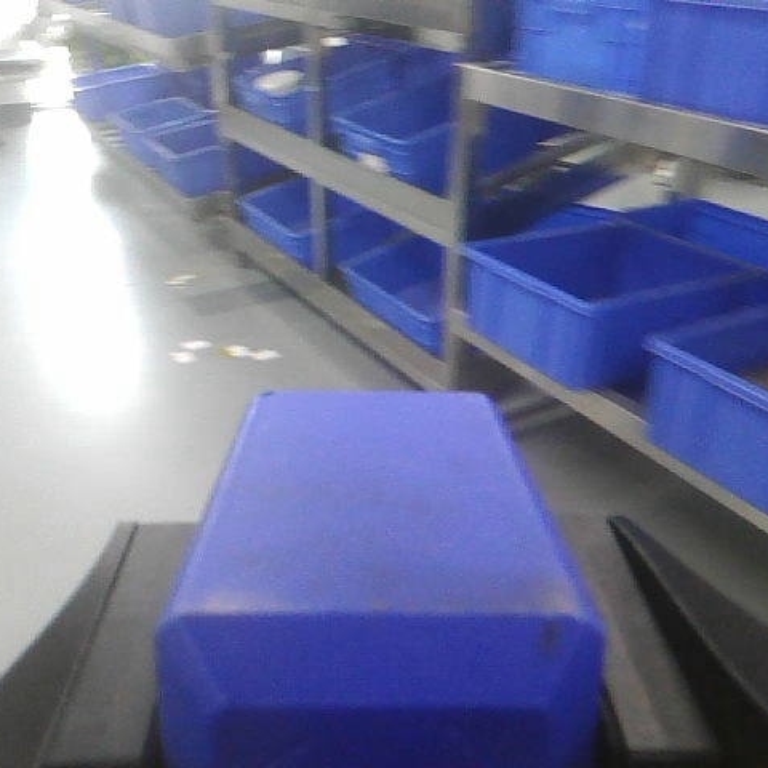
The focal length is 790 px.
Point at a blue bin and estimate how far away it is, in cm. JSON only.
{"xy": [381, 607], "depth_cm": 7.8}
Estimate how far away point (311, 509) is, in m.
0.094
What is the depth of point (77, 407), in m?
2.123
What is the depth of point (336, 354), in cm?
236.8
